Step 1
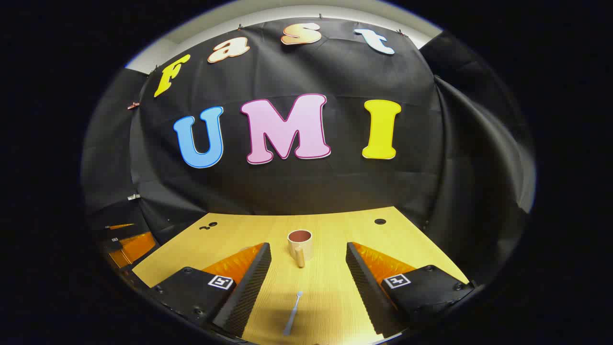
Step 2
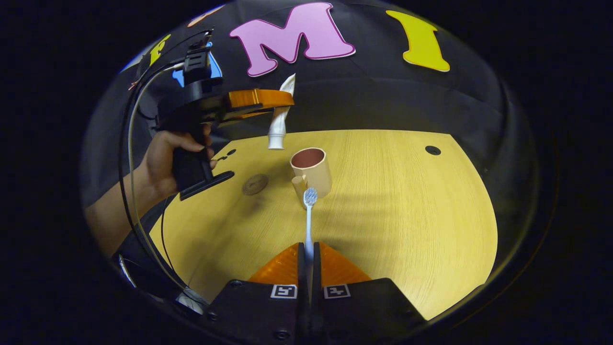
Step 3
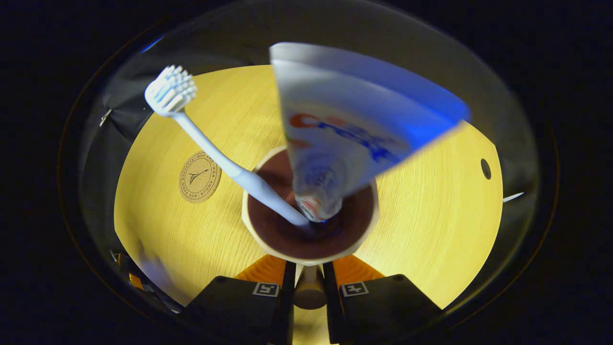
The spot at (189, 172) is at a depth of 20 centimetres.
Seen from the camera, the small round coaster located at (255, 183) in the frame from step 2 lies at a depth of 46 centimetres.
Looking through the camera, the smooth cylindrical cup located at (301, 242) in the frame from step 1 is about 41 centimetres away.
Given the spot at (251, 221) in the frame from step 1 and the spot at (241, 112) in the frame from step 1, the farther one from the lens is the spot at (251, 221) in the frame from step 1.
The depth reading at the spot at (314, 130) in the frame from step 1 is 59 centimetres.
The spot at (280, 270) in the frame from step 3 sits 9 centimetres from the camera.
